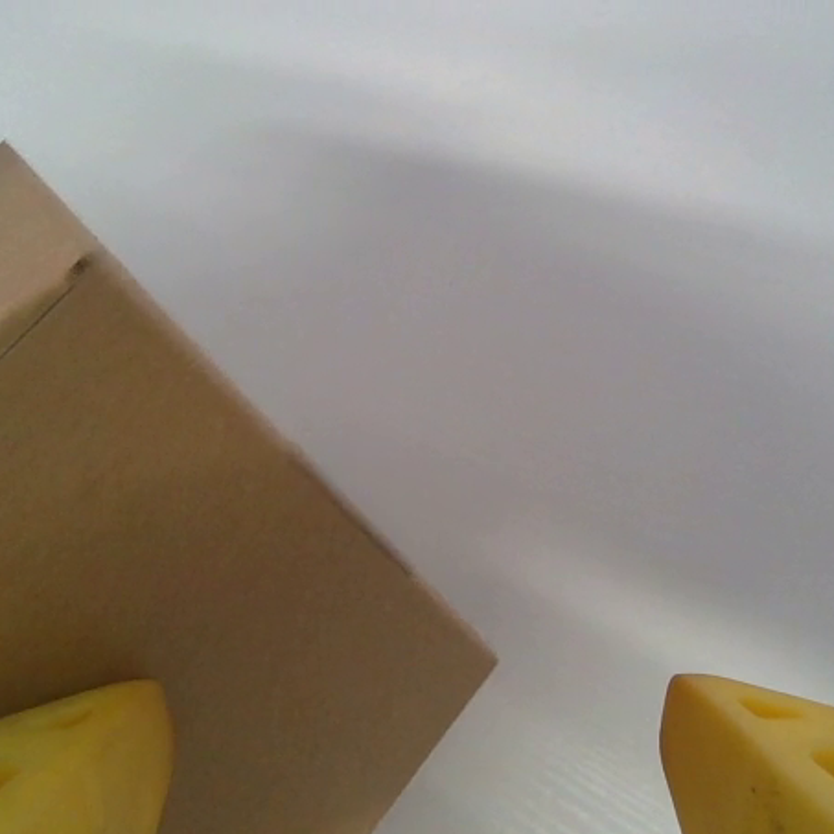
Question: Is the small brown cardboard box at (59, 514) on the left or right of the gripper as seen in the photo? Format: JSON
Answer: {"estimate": "left"}

